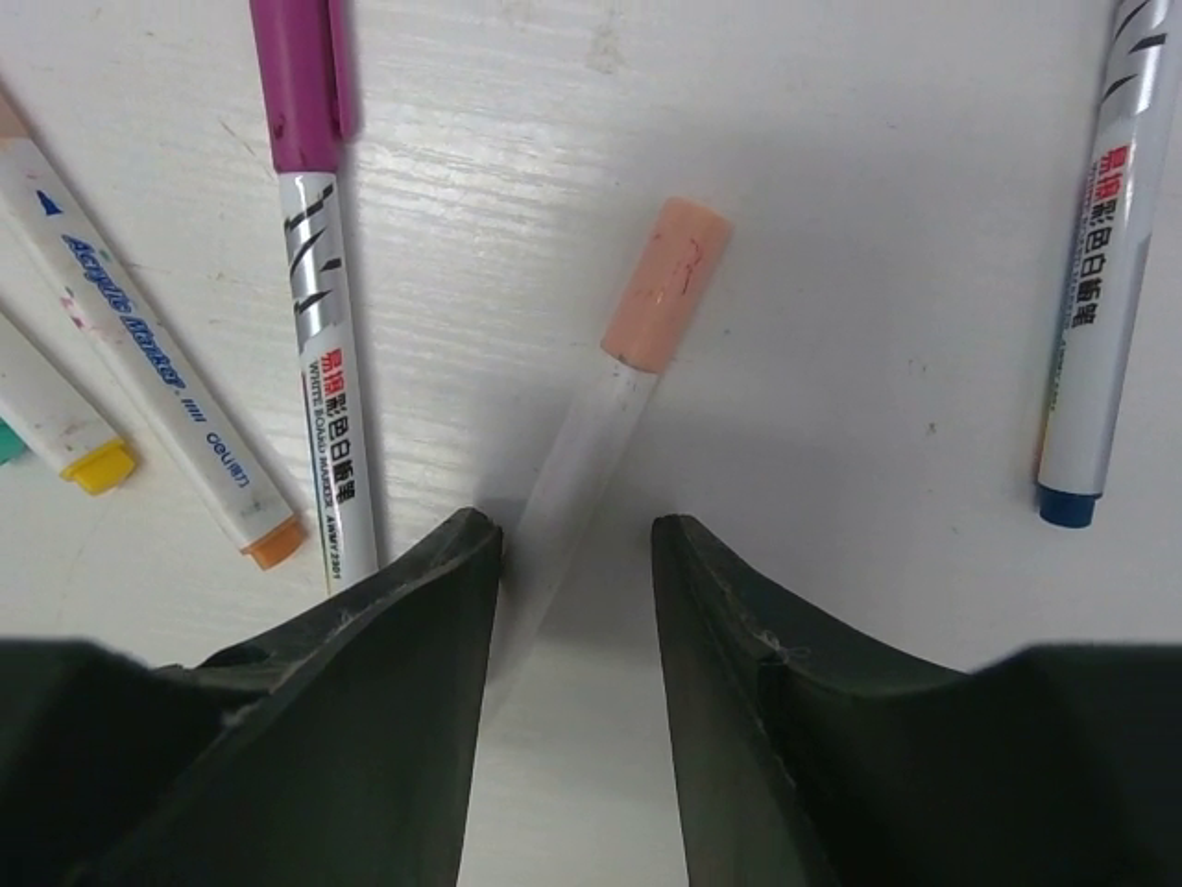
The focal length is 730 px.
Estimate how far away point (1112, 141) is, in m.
0.12
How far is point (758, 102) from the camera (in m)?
0.13
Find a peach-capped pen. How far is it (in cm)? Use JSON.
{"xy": [687, 241], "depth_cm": 12.7}
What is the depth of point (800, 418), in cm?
14.2
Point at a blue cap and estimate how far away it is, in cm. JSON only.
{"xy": [1064, 509], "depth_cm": 13.6}
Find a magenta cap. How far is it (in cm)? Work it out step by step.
Location: (298, 32)
Edge pixels: (263, 88), (351, 80)
Span in the image = sqrt((351 - 263)**2 + (88 - 80)**2) = 88 px
Real span ~ 1.5 cm
Distance = focal length * real span / span in the image = 730 * 1.5 / 88 = 12.4 cm
